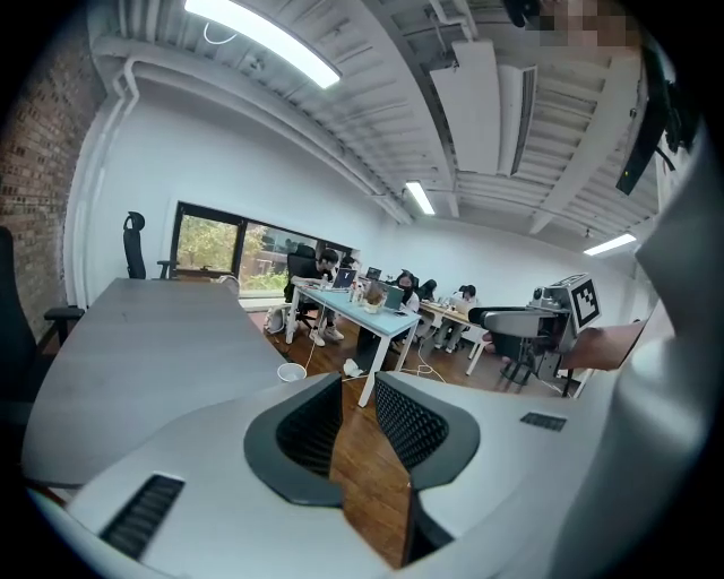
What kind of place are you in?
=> An office or workspace.
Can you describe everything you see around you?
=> I see a room with white walls, a brick wall on the left and a white ceiling with exposed beams and strip lights. Several people are seated at desks in the background, some with laptops, near a low window with greenery outside. Black gripper fingers are in front of me, with large grey table surfaces on either side and a device carrying a black-and-white square marker on the right.
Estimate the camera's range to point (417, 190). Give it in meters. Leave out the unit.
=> 2.19
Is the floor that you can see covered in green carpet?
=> No, it's brown and looks like wood.
